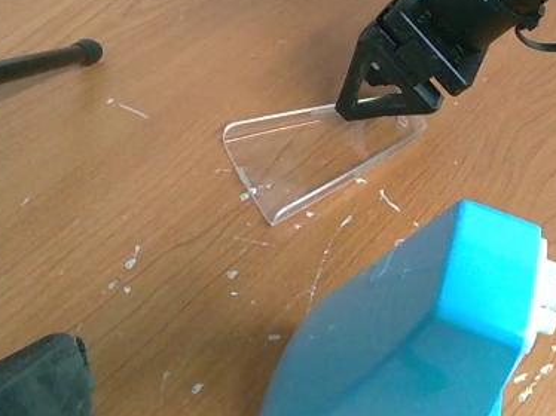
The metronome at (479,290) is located 61 millimeters from the end effector's fingertips.
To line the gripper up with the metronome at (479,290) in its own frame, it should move 30 millimeters right and 21 millimeters down.
